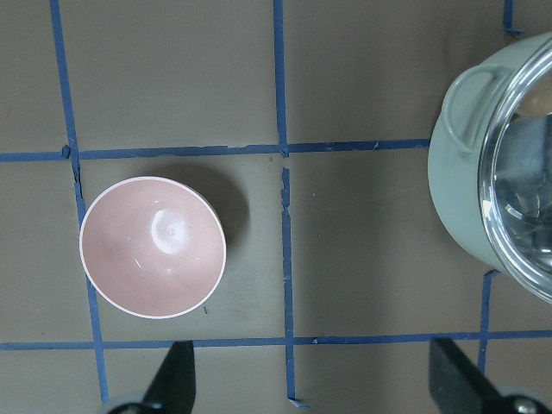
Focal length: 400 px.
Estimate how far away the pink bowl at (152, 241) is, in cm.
42.0
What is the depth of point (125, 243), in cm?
45.4
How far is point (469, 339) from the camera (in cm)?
49.1
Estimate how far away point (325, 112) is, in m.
0.442
